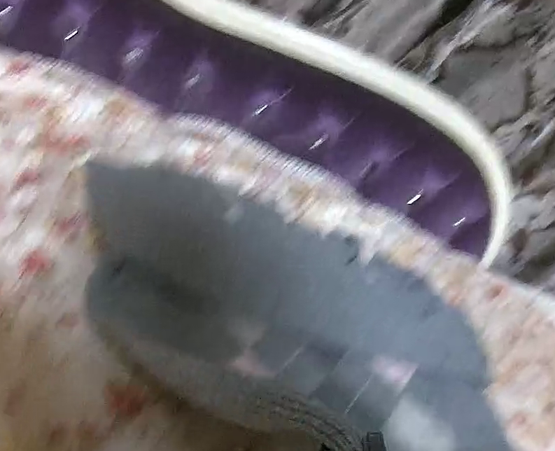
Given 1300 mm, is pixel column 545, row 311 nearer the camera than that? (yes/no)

yes

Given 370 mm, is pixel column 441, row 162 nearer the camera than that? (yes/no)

no

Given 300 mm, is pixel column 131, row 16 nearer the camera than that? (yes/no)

no

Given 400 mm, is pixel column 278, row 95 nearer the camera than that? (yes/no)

no

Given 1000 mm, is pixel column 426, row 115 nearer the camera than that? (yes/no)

yes

